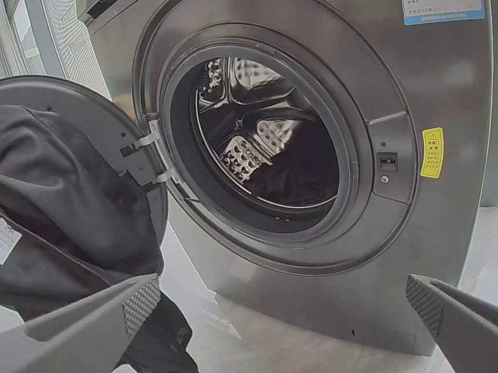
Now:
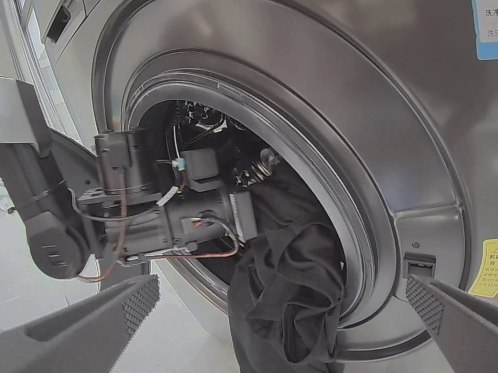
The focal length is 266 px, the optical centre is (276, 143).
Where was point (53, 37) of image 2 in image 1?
[94, 14]
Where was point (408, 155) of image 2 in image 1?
[373, 81]
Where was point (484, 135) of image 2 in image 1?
[413, 65]
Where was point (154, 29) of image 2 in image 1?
[208, 8]
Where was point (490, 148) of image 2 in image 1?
[417, 71]
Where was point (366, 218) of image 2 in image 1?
[351, 128]
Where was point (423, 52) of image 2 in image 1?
[378, 23]
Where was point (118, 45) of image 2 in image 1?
[171, 19]
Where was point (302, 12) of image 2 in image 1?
[315, 1]
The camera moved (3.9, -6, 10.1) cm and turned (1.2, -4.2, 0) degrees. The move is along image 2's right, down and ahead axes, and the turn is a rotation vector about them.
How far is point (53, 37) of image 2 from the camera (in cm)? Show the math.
In image 1: (94, 14)
Lens distortion: too large to triangulate
Estimated depth: about 30.4 cm
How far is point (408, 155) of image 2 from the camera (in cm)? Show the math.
In image 1: (373, 81)
Lens distortion: too large to triangulate
Estimated depth: about 13.1 cm
